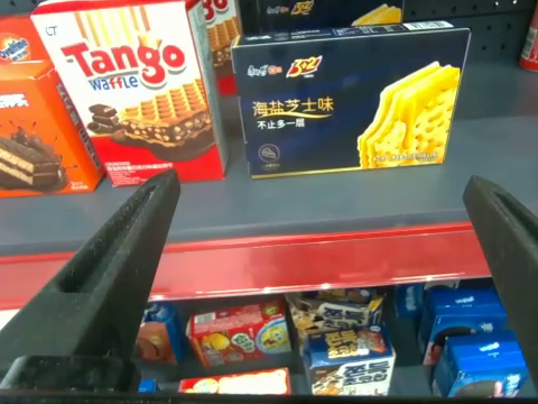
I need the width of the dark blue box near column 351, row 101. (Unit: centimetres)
9.7 centimetres
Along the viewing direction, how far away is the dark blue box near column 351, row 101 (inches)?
9.8 inches
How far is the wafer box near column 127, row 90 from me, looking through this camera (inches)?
9.1 inches
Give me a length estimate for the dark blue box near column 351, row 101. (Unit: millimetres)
149 millimetres
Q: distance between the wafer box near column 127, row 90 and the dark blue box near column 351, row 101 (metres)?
0.146 metres
